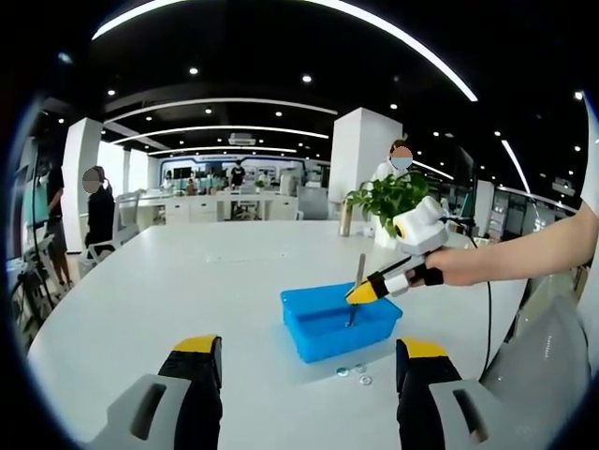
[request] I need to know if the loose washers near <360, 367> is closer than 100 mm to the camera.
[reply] No.
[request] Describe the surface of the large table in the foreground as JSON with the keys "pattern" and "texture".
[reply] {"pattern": "plain", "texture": "smooth"}
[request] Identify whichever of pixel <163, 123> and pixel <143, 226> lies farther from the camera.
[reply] Pixel <163, 123>.
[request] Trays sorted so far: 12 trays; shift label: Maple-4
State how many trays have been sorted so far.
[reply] 12 trays
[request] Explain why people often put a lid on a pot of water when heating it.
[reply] A lid traps heat and steam, so the water boils faster.
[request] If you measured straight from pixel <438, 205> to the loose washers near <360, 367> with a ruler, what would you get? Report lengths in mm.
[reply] ~257 mm.
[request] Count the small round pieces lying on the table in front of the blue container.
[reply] Three pieces
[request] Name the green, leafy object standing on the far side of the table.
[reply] It is a potted plant.
